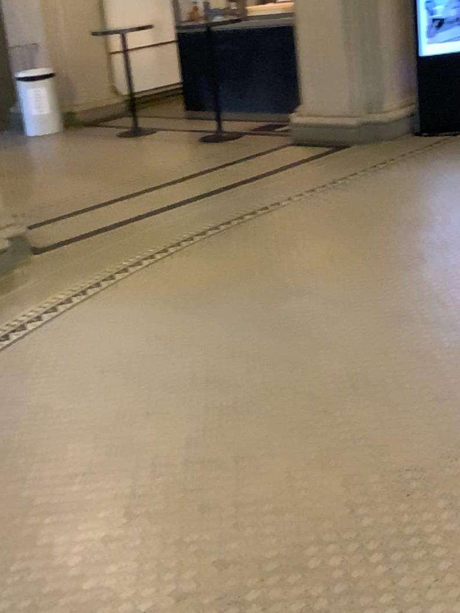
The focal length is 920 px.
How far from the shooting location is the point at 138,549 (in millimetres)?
2678

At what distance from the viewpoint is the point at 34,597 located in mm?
2526

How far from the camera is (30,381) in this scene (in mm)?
3874

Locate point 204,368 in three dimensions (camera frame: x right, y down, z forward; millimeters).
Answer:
(-107, 251, 3813)

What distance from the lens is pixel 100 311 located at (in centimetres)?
454

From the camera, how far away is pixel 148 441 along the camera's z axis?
3273 millimetres

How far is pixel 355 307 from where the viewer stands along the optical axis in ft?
13.9

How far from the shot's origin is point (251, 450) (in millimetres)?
3143

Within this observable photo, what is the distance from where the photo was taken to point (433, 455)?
299 centimetres

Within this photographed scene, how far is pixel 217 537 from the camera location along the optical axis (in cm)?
270
